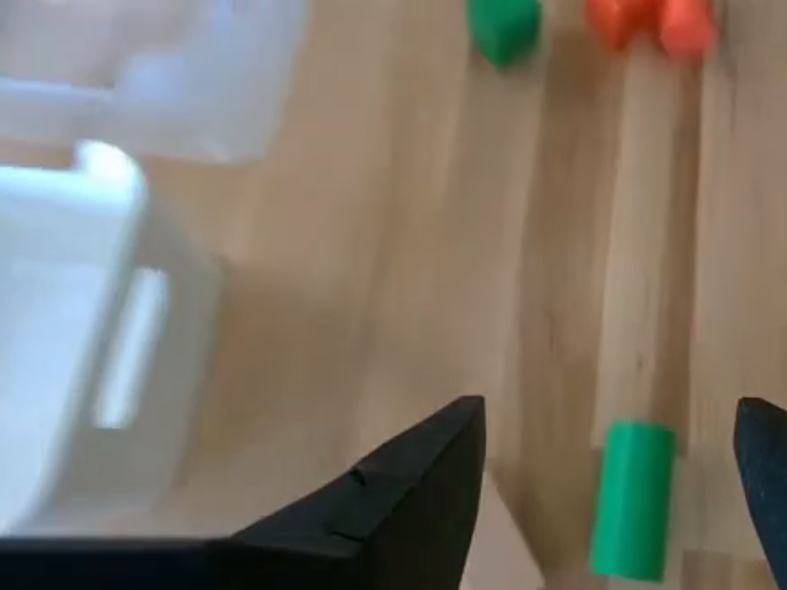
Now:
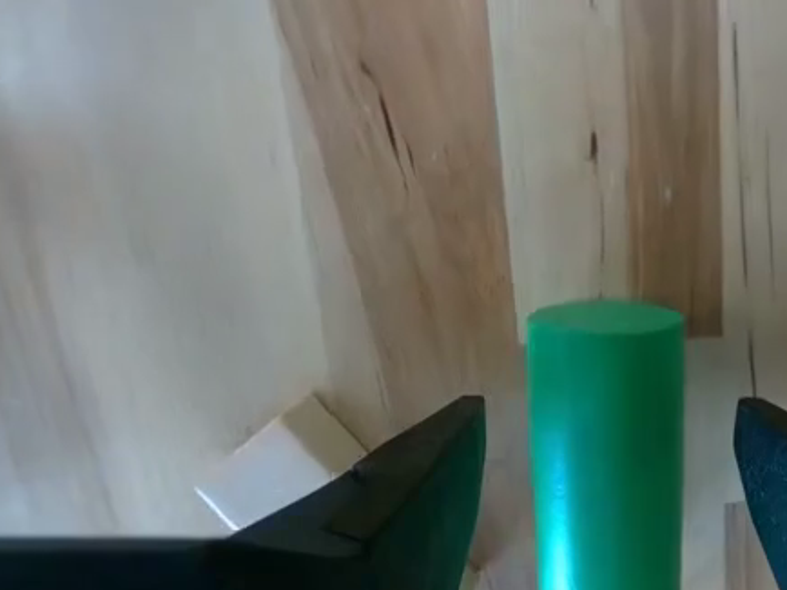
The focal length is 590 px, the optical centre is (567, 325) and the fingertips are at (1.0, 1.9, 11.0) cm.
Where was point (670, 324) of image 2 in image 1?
[669, 429]
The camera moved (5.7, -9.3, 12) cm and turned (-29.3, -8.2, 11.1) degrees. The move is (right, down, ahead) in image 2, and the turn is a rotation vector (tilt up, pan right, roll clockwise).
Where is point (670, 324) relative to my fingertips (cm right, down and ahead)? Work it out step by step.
Match in image 1: (669, 429)
Lens distortion: small
Without the rotation = (669, 429) rotated by (29.3, 8.2, -11.1) degrees = (757, 84)
Parallax in y = 84 − 324 = -240 px
Pixels from centre = 84 − 325 = -241 px
Depth = (focal length × move down − pixels from centre × move ahead) / parallax = (590 × (-9.3) − (-241) × 12) / (-240) = (-5487 − (-2892)) / (-240) = -2595 / (-240) = 10.8 cm
Right of the camera = (x − centre x) × depth / focal length = (670 − 567) × 10.8 / 590 = 1.9 cm
Down from the camera = (y − centre y) × depth / focal length = (324 − 325) × 10.8 / 590 = 0.0 cm
From the fingertips = (right, down, depth) − fingertips = (1.9, 0.0, 10.8) − (1.0, 1.9, 11.0) = (0.9, -1.9, -0.2) cm
Between the fingers? no
